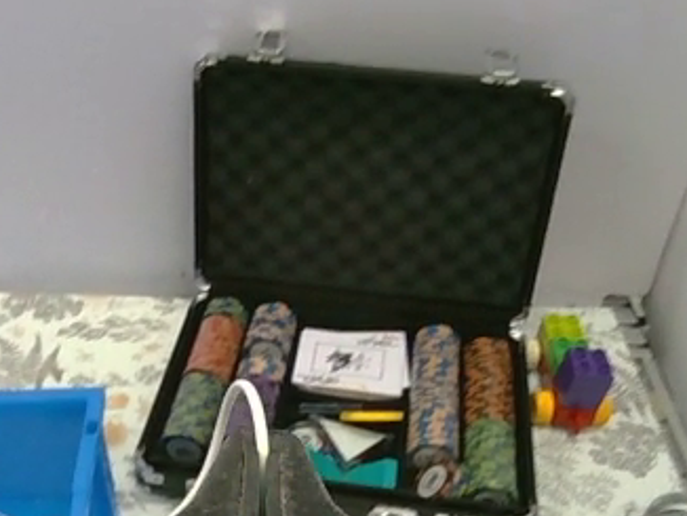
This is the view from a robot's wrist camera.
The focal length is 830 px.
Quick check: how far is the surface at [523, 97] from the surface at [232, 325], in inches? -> 11.7 inches.
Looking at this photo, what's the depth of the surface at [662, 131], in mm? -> 749 millimetres.
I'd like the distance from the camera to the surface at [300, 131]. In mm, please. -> 697 millimetres.
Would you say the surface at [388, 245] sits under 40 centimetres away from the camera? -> No.
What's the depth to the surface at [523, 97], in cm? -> 66.2 centimetres.
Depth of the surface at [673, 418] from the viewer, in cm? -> 73.5 centimetres.
